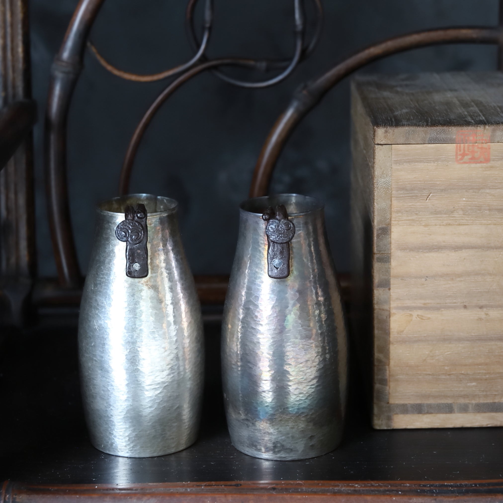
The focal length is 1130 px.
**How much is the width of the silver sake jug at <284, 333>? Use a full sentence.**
The estimated width of the silver sake jug at <284, 333> is 2.7 in.

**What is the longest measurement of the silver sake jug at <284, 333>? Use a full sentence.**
The longest visible dimension of the silver sake jug at <284, 333> is 6.0 in.

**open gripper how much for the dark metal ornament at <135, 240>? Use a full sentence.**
A grasp on the dark metal ornament at <135, 240> requires a jaw opening of about 0.6 in.

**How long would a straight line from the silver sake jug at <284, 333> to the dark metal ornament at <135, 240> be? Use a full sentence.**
A string stretched from the silver sake jug at <284, 333> to the dark metal ornament at <135, 240> would measure 3.9 in.

